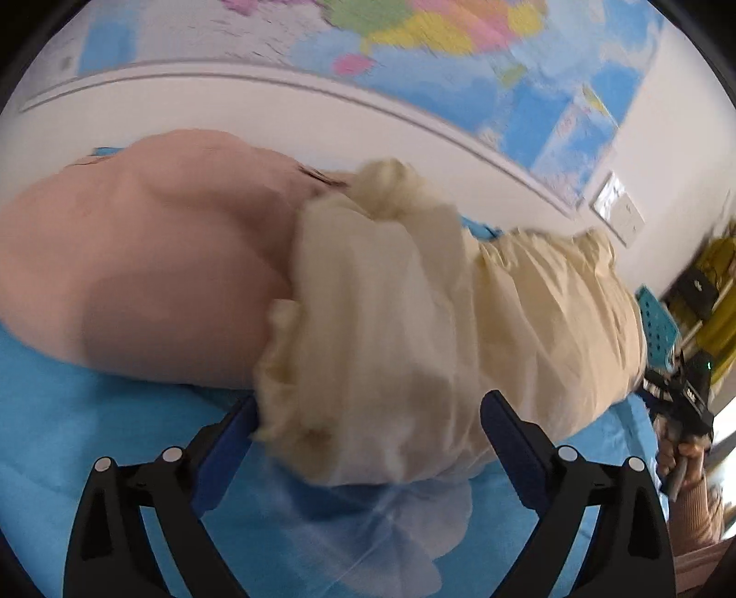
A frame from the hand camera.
Out of pixel (170, 308) and pixel (380, 149), the one further from the camera is pixel (380, 149).
Measured from the camera, pixel (483, 520) is thirteen centimetres away.
Of pixel (382, 140) and pixel (239, 225), nearest the camera position is pixel (239, 225).
Pixel (326, 529) sits ten centimetres from the camera.
The straight-line distance between pixel (382, 140) and pixel (170, 308) is twenty-eight centimetres.
